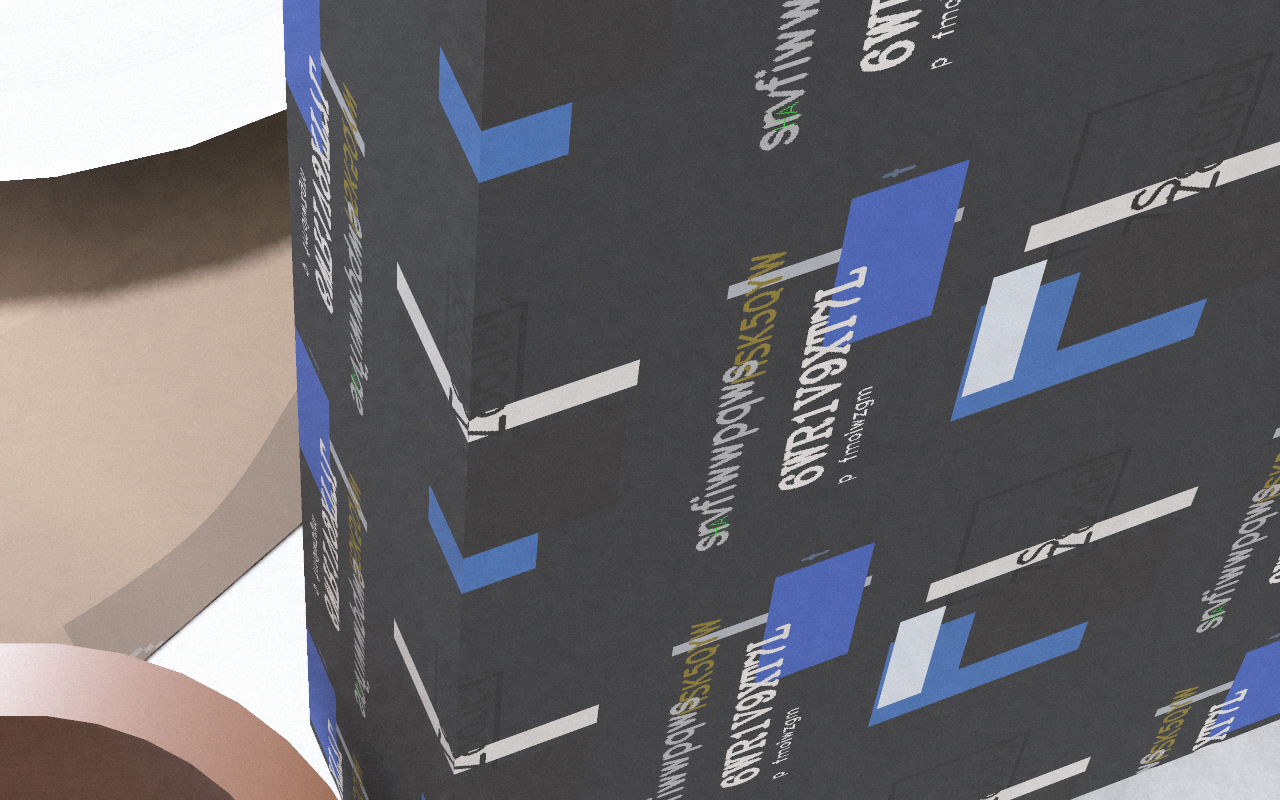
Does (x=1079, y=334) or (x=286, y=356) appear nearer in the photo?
(x=1079, y=334)

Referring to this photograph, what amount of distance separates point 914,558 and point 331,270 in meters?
0.08

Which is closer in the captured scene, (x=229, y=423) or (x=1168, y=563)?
(x=1168, y=563)

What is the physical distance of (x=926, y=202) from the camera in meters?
0.36

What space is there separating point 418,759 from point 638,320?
0.11m

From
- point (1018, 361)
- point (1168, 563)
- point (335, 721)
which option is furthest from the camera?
point (335, 721)

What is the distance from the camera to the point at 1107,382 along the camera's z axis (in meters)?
0.42

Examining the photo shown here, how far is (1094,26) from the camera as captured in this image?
0.35 metres

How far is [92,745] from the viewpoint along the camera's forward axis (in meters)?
0.48

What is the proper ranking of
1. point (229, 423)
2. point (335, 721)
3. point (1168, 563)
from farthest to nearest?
point (229, 423), point (335, 721), point (1168, 563)

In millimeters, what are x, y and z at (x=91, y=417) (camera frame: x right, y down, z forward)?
(-82, 3, 556)

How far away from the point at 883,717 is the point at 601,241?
0.15m

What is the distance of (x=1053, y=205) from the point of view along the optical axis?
1.229ft

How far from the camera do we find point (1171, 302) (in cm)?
40.6

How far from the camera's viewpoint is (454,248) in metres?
0.34

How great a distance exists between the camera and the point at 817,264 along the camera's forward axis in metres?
0.36

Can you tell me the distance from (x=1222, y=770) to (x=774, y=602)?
0.13 metres

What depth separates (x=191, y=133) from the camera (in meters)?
0.56

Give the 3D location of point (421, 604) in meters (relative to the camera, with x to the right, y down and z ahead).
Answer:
(-0.024, 0.023, 0.419)

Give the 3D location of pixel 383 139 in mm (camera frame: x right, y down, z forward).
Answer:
(-25, -25, 357)

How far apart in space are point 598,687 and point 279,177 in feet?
0.56

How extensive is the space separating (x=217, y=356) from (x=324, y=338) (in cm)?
14.4

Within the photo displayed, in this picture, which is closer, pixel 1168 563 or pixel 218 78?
pixel 1168 563
